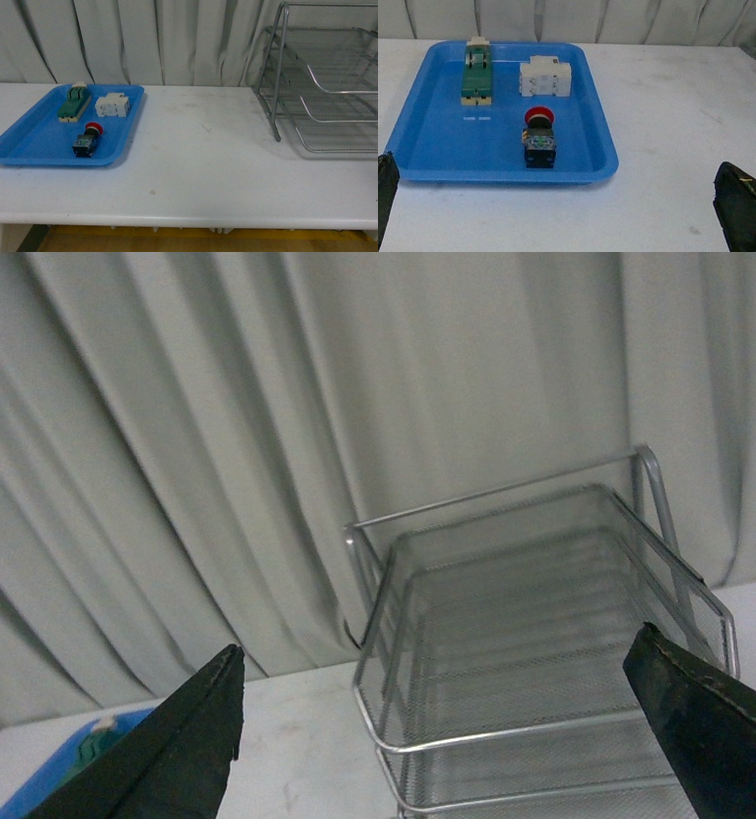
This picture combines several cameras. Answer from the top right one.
> From where this photo was taken, how far away is the button at (539, 136)?
About 461 millimetres
> At what distance from the camera does the blue tray at (437, 140) appear?
About 504 millimetres
> so is the blue tray at (437, 140) left of the tool tip or what
(Y/N)
Y
